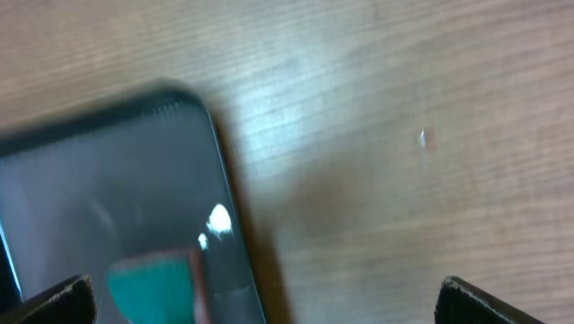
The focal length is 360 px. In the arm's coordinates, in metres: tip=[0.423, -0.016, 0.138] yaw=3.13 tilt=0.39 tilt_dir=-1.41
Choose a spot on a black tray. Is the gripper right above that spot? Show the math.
Black tray: pixel (95, 191)
Going straight down, the gripper lands at: (280, 206)
Error right in the image ≈ -0.128 m
Error up in the image ≈ 0.009 m
Image right, in the arm's axes = (cos(yaw), sin(yaw)) = (cos(3.13), sin(3.13)) = (-1.000, 0.012)
Image up, in the arm's axes = (-sin(yaw), cos(yaw)) = (-0.012, -1.000)
Move = error right × image right + error up × image up = -0.128 × (-1.000, 0.012) + 0.009 × (-0.012, -1.000) = (0.128, -0.011) m
New position = tip + move = (0.423, -0.016) + (0.128, -0.011) = (0.551, -0.027) m
Distance to move = √(0.128² + (-0.011)²) = 0.128 m
Lined up (within 0.02 m)? 0.128 ≥ 0.02, so no
